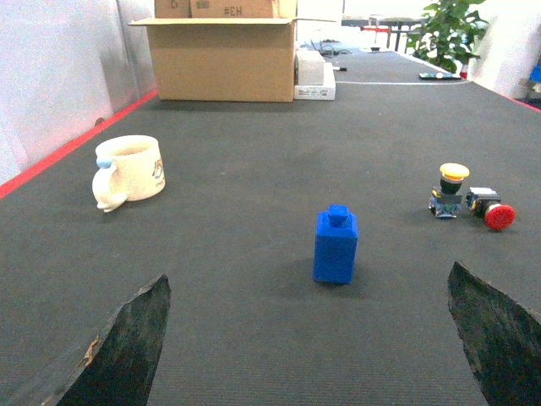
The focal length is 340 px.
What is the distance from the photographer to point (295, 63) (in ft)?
3.82

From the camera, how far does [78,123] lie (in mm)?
884

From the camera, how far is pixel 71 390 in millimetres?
61

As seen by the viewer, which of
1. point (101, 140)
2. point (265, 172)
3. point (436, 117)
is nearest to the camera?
point (265, 172)

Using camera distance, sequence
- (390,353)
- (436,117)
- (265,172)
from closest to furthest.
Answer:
1. (390,353)
2. (265,172)
3. (436,117)

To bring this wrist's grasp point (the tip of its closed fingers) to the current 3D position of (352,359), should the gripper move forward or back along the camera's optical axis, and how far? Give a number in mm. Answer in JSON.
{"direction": "forward", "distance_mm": 225}

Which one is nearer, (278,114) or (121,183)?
(121,183)

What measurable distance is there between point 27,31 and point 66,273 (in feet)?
1.96

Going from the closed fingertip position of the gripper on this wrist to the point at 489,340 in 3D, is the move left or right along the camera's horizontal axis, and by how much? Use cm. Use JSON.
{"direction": "right", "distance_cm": 4.2}

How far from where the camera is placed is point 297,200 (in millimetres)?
580

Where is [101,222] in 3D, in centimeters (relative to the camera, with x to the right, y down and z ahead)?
(-27.1, 1.9, 52.0)

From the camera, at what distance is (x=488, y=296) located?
0.280 feet

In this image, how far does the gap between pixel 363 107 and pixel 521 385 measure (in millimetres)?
1107

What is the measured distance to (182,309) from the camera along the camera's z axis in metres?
0.38

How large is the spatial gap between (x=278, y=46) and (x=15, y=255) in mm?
889

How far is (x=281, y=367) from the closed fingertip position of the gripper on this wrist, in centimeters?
25.1

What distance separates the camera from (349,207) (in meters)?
0.56

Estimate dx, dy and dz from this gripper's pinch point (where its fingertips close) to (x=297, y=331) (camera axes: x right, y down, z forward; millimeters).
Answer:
(10, 103, 251)

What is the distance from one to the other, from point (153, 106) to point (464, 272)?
116.7 cm

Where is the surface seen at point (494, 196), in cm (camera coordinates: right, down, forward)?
(32.6, -2.1, 51.5)

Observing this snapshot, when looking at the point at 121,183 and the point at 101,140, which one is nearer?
the point at 121,183

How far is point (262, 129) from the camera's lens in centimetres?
90.2

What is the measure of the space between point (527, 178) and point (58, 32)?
1.07 meters

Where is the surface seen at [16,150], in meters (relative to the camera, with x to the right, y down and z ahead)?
(-0.533, -0.123, 0.691)

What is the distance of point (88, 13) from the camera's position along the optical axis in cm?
91.6
